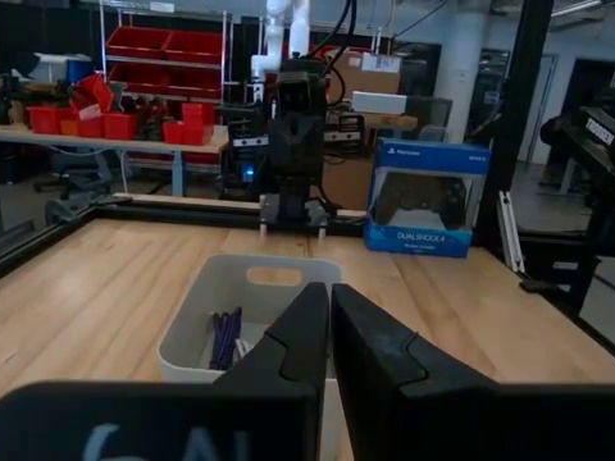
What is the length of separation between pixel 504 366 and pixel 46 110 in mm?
2726

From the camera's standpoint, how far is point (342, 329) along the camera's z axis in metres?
0.092

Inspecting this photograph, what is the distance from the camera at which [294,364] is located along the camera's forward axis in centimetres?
6.4

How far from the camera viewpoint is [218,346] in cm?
38.5

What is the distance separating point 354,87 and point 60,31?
12.352ft

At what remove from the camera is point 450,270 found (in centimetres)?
67.4

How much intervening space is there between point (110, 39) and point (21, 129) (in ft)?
8.181

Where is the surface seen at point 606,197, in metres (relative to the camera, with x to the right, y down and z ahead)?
(0.561, -0.061, 0.786)

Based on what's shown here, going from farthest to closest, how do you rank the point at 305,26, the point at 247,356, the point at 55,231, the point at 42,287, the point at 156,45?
1. the point at 156,45
2. the point at 305,26
3. the point at 55,231
4. the point at 42,287
5. the point at 247,356

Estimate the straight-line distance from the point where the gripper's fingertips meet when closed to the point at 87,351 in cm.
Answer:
36.9

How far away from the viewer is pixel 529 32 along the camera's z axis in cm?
67.9

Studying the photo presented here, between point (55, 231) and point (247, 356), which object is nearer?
point (247, 356)

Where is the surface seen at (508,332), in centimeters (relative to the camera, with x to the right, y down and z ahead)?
(24.1, 12.3, 50.2)

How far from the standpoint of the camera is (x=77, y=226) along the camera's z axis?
27.64 inches

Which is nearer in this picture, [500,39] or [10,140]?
[10,140]

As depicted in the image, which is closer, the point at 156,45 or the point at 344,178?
the point at 344,178

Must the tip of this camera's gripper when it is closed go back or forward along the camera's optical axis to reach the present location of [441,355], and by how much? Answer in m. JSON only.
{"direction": "back", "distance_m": 0.041}

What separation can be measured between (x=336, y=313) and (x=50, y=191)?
4.704 metres

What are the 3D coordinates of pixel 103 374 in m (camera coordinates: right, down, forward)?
(-0.183, 0.129, 0.363)

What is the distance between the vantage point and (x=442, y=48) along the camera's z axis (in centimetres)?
463.2

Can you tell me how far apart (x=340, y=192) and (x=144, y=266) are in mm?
1856

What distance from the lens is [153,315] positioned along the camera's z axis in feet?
1.522

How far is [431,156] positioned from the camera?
2.243 ft

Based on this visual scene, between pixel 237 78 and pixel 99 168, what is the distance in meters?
1.869

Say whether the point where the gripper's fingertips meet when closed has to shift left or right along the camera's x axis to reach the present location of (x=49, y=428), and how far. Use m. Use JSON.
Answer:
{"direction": "left", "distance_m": 0.029}

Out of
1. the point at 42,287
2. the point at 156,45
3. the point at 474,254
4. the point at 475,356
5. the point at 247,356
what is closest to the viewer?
the point at 247,356

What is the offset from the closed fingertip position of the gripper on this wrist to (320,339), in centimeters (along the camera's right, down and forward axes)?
(-0.5, -0.1, -3.5)
